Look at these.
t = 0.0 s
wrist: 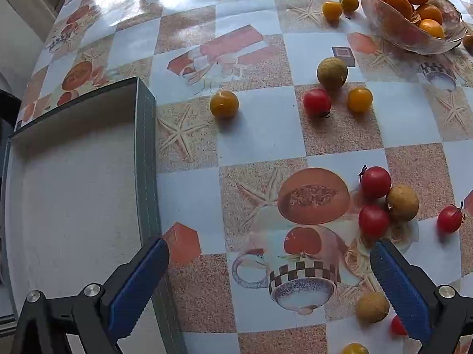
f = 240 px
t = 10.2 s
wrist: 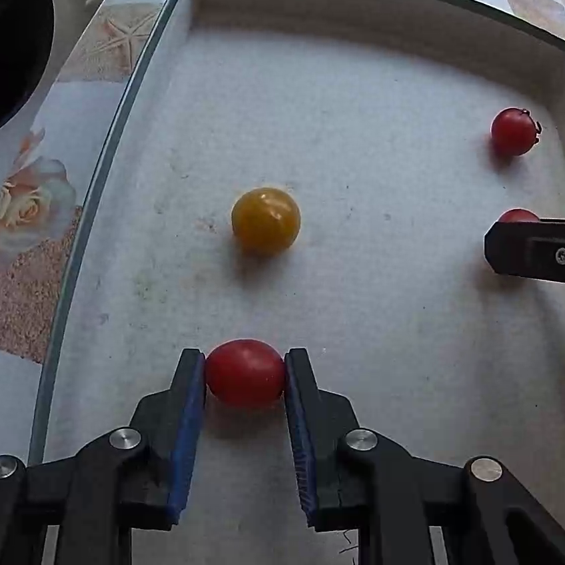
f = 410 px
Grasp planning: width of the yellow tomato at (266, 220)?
~2.3 centimeters.

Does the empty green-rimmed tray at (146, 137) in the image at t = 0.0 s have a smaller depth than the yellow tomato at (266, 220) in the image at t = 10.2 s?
No.

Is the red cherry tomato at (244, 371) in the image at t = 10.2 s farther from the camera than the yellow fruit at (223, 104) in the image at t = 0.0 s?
No.

